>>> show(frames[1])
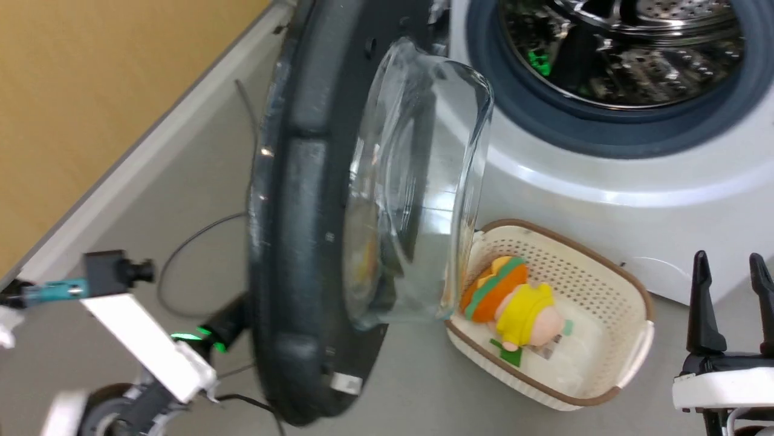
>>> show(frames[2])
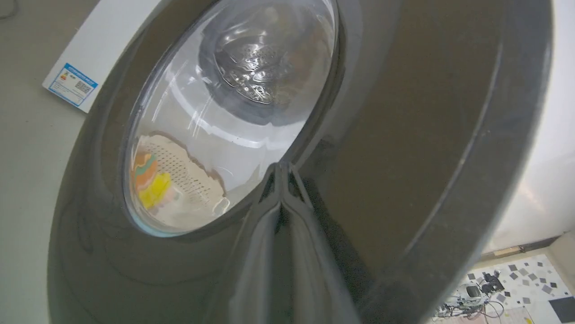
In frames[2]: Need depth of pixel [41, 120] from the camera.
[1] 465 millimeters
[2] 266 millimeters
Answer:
[1]
